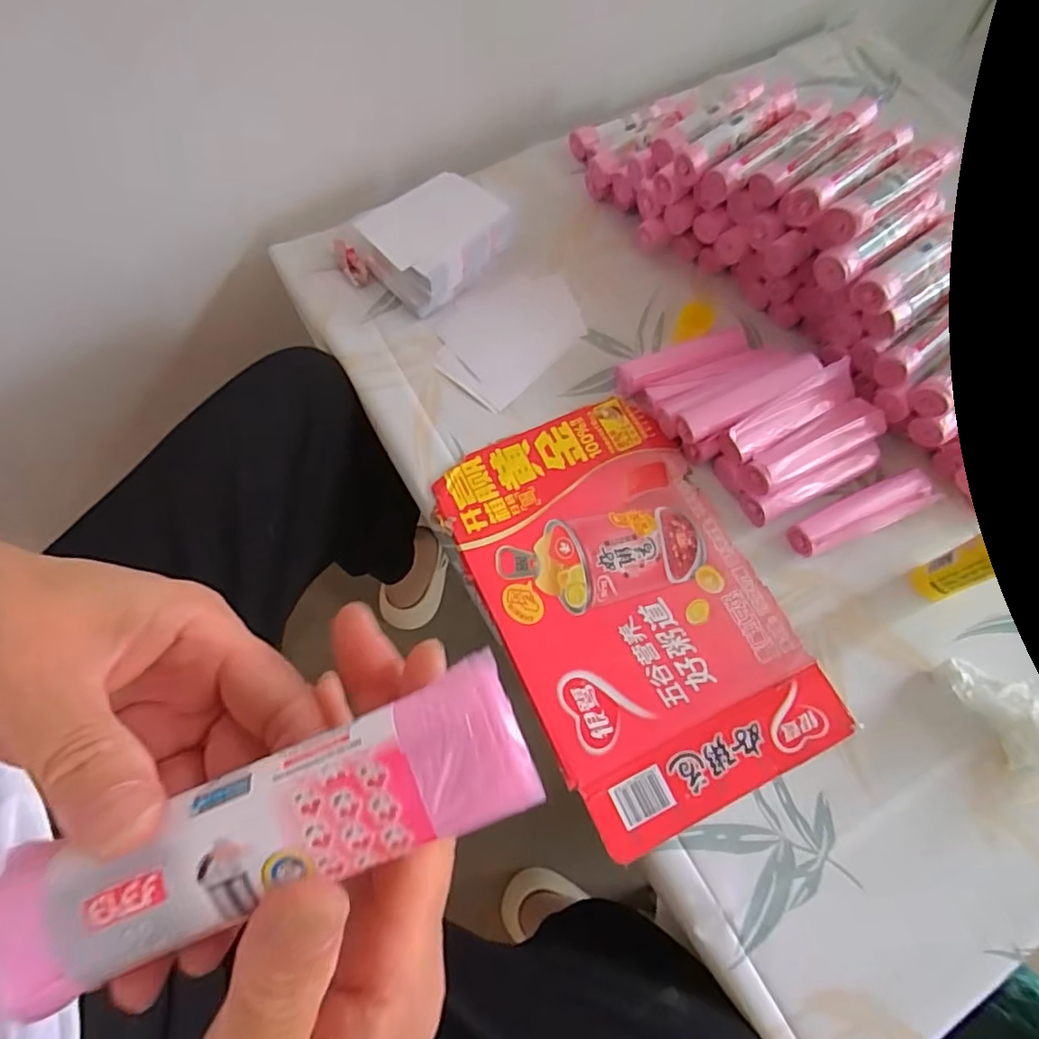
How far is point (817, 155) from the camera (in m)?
0.49
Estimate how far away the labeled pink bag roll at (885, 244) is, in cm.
47.5
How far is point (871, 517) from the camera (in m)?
0.48
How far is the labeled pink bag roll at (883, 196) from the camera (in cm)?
46.2
